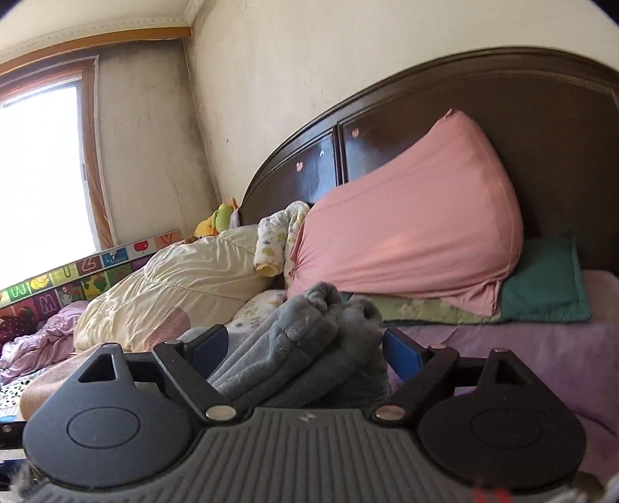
What's the 3D distance the dark wooden headboard near (503, 101) to the pink pillow near (409, 231)? 30.7 centimetres.
how far away is the dark wooden headboard near (503, 101) from the camera in this shot 35.4 centimetres.
camera to the spot at pixel (231, 40) distance pls 113.0 centimetres.
Estimate the distance that separates the spot at pixel (208, 108) and the spot at pixel (398, 88). 138.4 centimetres.
